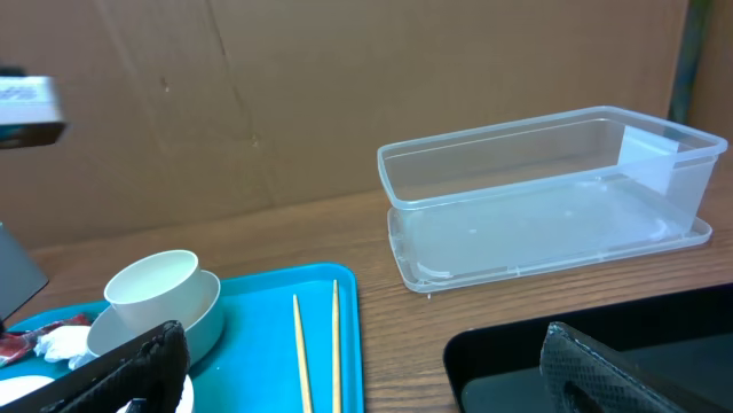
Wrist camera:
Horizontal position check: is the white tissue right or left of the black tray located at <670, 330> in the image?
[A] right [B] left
B

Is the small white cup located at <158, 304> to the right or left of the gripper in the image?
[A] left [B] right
A

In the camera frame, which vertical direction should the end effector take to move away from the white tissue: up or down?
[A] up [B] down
A

